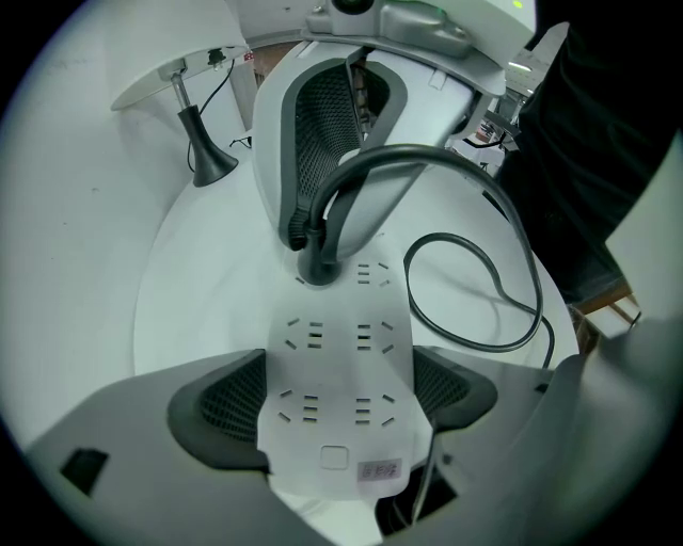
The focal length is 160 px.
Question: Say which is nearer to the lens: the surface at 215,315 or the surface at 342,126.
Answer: The surface at 342,126

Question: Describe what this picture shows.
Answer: A wide-angle view shows a white power strip on a round white table, with a dark plug and its looping cord at one end, a lamp nearby and gripper parts around the edges.

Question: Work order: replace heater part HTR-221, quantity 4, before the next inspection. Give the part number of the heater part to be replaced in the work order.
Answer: HTR-221

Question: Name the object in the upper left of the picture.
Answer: A lamp with a white shade

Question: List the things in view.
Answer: A power strip, a plug with a dark cord, a lamp, a round white table, gripper parts and someone or something in dark fabric.

